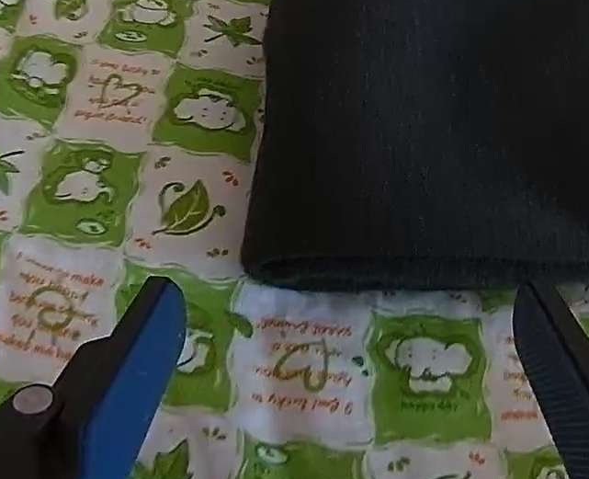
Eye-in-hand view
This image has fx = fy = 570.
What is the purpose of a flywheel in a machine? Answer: A flywheel stores rotational energy and helps to keep the speed of a machine steady.
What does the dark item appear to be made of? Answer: It appears to be made of a soft textile.
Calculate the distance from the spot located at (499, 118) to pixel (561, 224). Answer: ~0.039m
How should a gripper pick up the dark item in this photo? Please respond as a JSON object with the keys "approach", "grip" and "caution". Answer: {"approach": "Move slowly towards the folded edge nearest the gripper.", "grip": "Close the fingers gently around the layers at that edge.", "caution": "Avoid pinching the cloth underneath, and lift slowly so that the item does not unfold."}
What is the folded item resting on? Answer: The folded item is resting on a patterned cloth that covers the surface beneath it.
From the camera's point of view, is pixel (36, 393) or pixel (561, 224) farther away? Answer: Pixel (561, 224)
